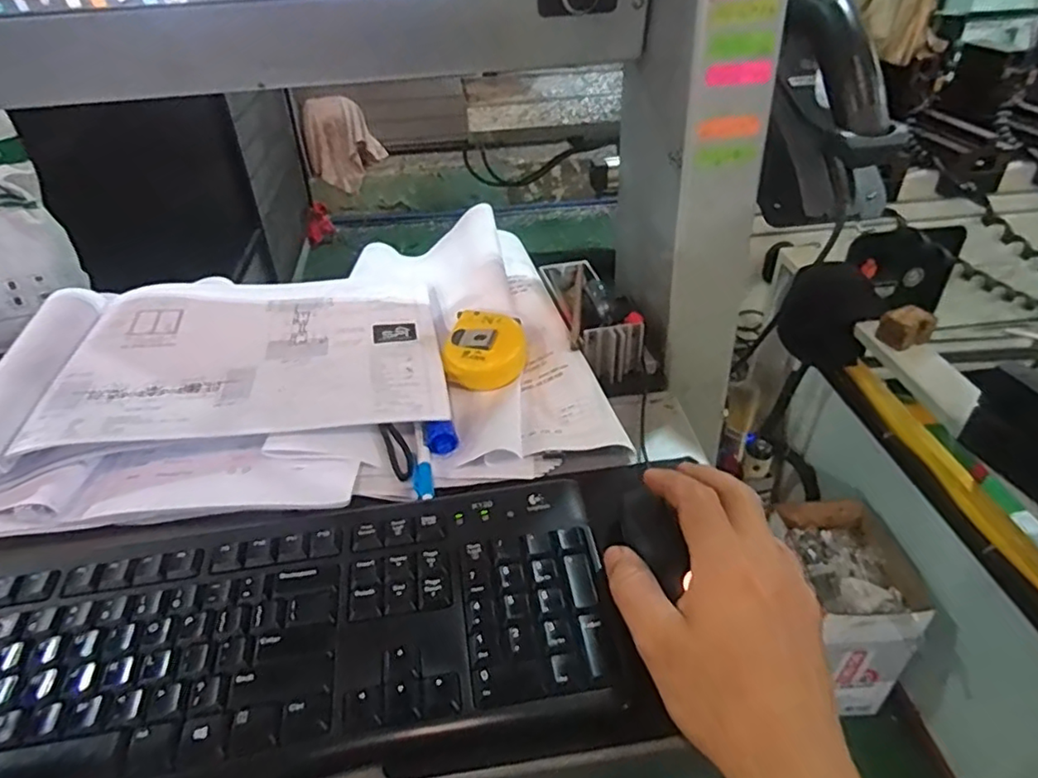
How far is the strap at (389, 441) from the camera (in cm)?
43.7
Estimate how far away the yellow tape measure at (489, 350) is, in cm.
50.9
